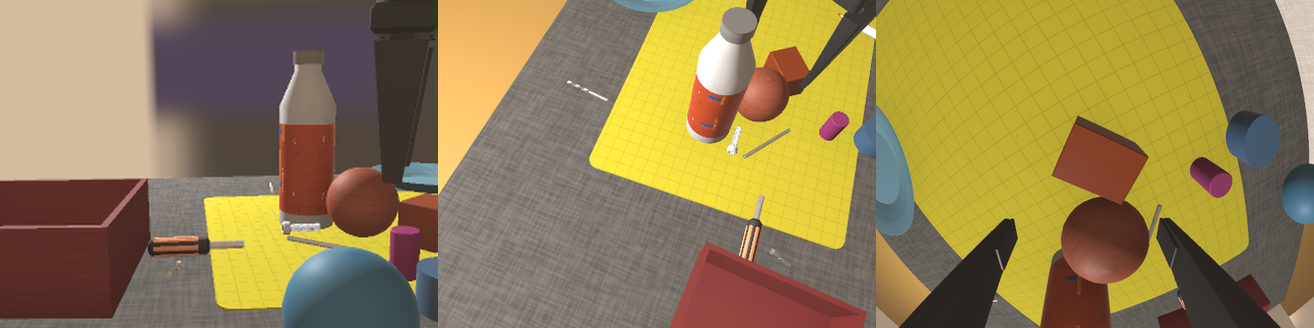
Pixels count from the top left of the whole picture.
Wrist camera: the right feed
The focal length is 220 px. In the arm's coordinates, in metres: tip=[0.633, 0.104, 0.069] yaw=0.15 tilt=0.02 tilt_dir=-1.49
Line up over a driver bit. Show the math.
Driver bit: at (1154, 220)
Spot straight below the gripper: (1087, 213)
Error right in the image ≈ 0.062 m
Error up in the image ≈ -0.033 m
Image right, in the arm's axes = (cos(yaw), sin(yaw)) = (cos(0.15), sin(0.15)) = (0.989, 0.149)
Image up, in the arm's axes = (-sin(yaw), cos(yaw)) = (-0.149, 0.989)
Move = error right × image right + error up × image up = 0.062 × (0.989, 0.149) + (-0.033) × (-0.149, 0.989) = (0.066, -0.023) m
New position = tip + move = (0.633, 0.104) + (0.066, -0.023) = (0.699, 0.081) m
Length of the move = √(0.066² + (-0.023)²) = 0.070 m
Lined up before moving (within 0.02 m)? 0.070 ≥ 0.02, so no
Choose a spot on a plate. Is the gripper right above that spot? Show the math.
Plate: at (881, 172)
Spot straight below the gripper: (1087, 213)
Error right in the image ≈ -0.234 m
Error up in the image ≈ 0.016 m
Image right, in the arm's axes = (cos(yaw), sin(yaw)) = (cos(0.15), sin(0.15)) = (0.989, 0.149)
Image up, in the arm's axes = (-sin(yaw), cos(yaw)) = (-0.149, 0.989)
Move = error right × image right + error up × image up = -0.234 × (0.989, 0.149) + 0.016 × (-0.149, 0.989) = (-0.234, -0.019) m
New position = tip + move = (0.633, 0.104) + (-0.234, -0.019) = (0.399, 0.085) m
Length of the move = √((-0.234)² + (-0.019)²) = 0.235 m
Lined up (within 0.02 m)? 0.235 ≥ 0.02, so no
